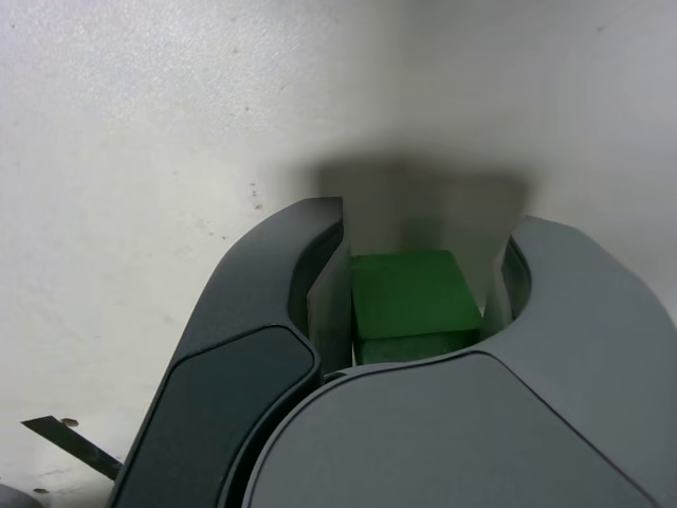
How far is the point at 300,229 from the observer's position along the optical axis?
0.340 feet

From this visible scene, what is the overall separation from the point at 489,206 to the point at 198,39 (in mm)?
112

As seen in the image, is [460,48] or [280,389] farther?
[460,48]

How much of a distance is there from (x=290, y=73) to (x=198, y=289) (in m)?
0.10

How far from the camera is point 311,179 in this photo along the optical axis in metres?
0.14

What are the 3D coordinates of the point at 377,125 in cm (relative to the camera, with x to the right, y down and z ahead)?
(1.3, -4.1, 13.1)

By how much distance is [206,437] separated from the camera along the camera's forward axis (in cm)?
6.1

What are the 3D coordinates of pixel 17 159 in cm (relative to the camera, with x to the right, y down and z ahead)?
(-10.2, -3.0, 13.1)

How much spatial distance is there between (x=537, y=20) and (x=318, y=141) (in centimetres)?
7.1

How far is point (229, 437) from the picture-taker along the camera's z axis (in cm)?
6.1

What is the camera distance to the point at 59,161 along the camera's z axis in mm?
132

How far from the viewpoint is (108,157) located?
13.2cm

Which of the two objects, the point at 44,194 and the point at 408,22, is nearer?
the point at 408,22

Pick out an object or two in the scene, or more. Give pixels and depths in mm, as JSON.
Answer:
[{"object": "cube", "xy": [412, 306], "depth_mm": 122}]

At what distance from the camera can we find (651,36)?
11.9 cm

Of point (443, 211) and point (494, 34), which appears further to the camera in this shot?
point (443, 211)

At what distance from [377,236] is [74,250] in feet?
0.38

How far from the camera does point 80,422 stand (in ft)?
0.76
